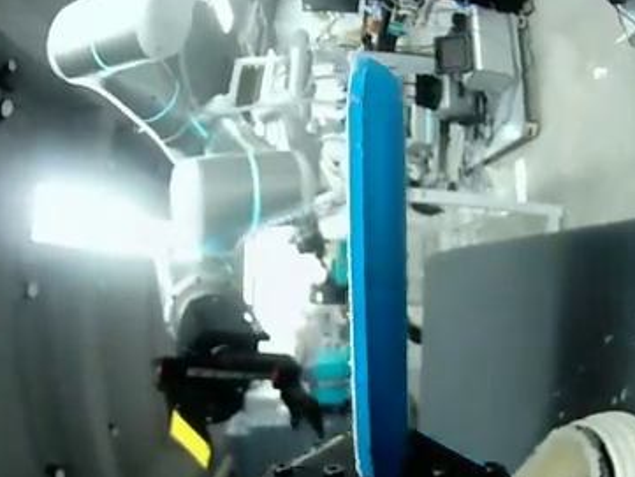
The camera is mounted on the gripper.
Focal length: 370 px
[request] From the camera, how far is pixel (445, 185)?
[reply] Looks like 3.01 metres.
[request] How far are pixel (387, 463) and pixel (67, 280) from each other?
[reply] ~3.20 metres
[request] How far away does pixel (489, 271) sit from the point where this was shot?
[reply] 0.39 metres or so.
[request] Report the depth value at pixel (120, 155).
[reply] About 3.02 metres from the camera.
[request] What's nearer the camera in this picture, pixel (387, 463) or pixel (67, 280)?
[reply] pixel (387, 463)
